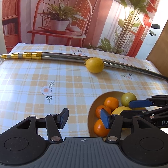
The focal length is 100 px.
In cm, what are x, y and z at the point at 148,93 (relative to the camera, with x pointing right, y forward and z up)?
(27.6, 34.5, -3.6)

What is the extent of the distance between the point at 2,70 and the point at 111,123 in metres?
0.371

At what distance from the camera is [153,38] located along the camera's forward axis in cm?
78.7

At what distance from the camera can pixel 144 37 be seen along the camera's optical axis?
65.5cm

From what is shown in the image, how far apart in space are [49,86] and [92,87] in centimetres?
12.7

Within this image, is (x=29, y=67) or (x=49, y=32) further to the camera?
(x=49, y=32)

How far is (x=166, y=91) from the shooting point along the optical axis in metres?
0.398

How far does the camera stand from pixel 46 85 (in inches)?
10.24

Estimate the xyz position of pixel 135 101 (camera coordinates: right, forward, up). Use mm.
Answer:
(127, 211, -43)

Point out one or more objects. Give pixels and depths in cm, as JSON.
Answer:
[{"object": "checked-cloth table", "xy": [21, 82], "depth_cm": 24.3}, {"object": "lemon", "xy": [94, 65], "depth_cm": 30.6}, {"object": "metal pole", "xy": [62, 57], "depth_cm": 33.2}]

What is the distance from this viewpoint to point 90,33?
67.5 centimetres

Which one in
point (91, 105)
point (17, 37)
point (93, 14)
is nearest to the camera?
point (91, 105)

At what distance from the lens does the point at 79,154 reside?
0.144 feet

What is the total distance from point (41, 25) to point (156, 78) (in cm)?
86.5

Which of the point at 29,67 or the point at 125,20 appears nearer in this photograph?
the point at 29,67

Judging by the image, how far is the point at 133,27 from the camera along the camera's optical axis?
60.0cm

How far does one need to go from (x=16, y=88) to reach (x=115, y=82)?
0.325m

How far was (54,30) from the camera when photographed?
62.7 centimetres
